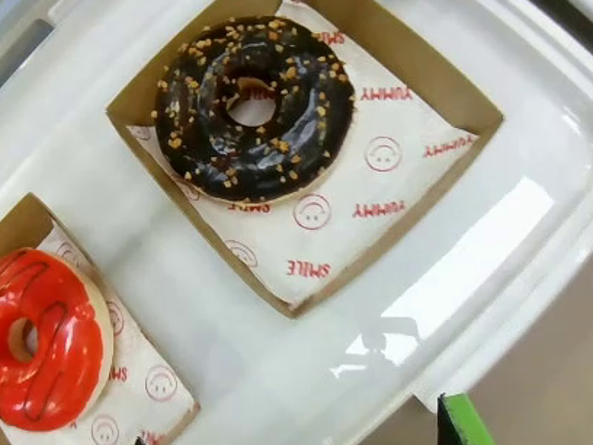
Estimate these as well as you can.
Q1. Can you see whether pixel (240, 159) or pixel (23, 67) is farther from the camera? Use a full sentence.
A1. Of pixel (240, 159) and pixel (23, 67), the more remote from the camera is pixel (23, 67).

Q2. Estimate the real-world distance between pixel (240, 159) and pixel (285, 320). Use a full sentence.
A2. Pixel (240, 159) and pixel (285, 320) sit about 7.8 cm from each other.

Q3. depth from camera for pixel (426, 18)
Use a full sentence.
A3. Pixel (426, 18) appears at a camera distance of 26.0 cm.

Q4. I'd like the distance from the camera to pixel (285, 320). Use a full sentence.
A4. The camera is separated from pixel (285, 320) by 24.4 cm.

